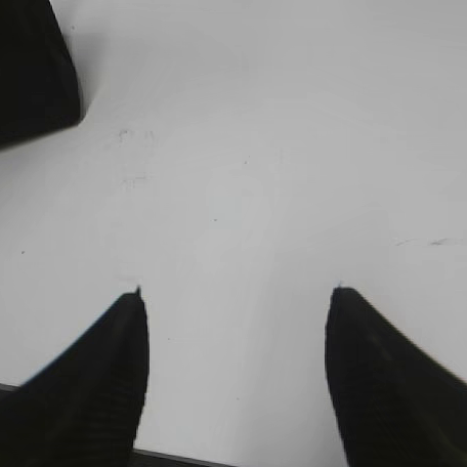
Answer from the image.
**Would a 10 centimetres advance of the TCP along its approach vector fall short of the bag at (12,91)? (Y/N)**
Y

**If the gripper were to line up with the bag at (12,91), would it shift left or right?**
left

